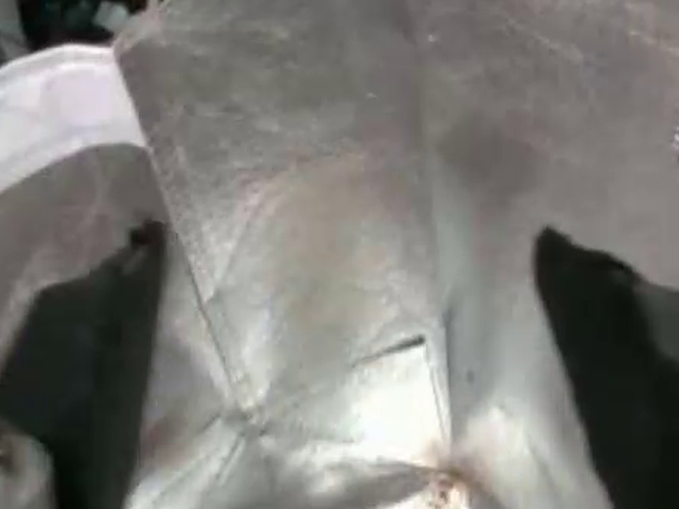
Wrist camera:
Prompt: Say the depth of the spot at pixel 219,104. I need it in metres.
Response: ~0.270 m

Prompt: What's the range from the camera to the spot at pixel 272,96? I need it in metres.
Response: ~0.273 m

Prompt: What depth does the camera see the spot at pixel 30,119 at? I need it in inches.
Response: ~9.6 in

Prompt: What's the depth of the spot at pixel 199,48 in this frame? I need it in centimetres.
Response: ~25.9 cm

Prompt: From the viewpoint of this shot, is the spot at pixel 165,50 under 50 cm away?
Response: yes

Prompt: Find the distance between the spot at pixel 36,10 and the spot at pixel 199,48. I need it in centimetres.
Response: ~207.2 cm

